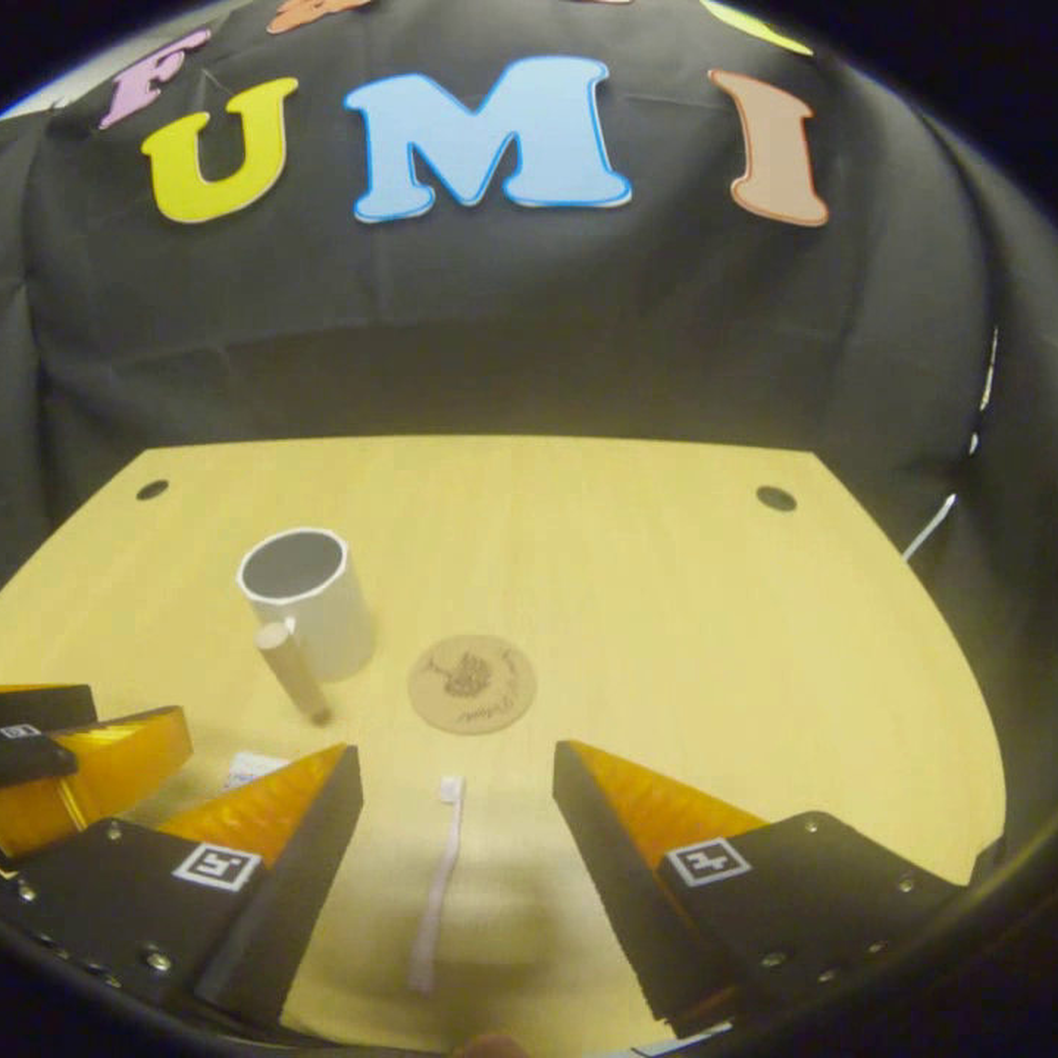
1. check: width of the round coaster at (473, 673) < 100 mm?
yes
